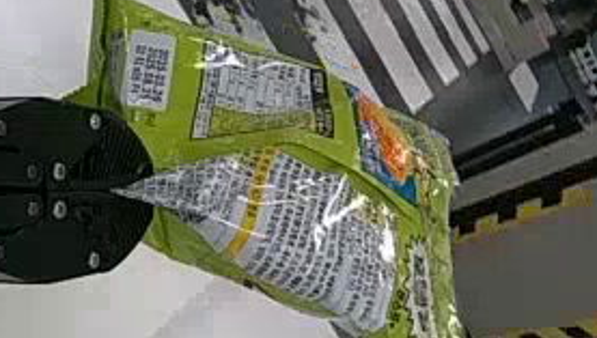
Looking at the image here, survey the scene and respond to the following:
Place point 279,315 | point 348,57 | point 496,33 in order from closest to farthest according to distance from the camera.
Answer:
point 279,315
point 348,57
point 496,33

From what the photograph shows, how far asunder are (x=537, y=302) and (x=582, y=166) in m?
1.162

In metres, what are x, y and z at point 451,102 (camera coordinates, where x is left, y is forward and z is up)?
(-1.217, 3.749, 0.530)

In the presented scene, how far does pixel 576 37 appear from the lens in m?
12.074

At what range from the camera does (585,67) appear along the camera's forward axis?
12173 mm

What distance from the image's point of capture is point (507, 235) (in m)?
2.059

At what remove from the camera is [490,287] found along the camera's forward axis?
2161 mm

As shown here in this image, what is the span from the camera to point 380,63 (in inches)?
116.37

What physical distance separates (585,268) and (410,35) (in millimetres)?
2233

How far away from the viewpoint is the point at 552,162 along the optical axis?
2287 mm

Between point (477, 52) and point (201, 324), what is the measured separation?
17.238 ft

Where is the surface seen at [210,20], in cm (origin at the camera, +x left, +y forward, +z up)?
(34.3, 183.5, 57.5)

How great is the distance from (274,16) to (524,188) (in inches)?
56.74

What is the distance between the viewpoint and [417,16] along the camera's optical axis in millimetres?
3936

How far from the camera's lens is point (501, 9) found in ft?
22.595

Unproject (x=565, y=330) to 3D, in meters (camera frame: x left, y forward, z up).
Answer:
(-1.188, 2.042, -0.721)

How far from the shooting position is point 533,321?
209.9cm

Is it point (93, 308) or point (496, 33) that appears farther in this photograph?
point (496, 33)

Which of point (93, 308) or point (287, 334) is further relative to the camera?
point (287, 334)

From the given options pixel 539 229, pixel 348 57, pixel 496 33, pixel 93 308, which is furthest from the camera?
pixel 496 33

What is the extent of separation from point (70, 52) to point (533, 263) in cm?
210.4

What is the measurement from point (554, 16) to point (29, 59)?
1422.9 centimetres

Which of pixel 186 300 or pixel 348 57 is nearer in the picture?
pixel 186 300
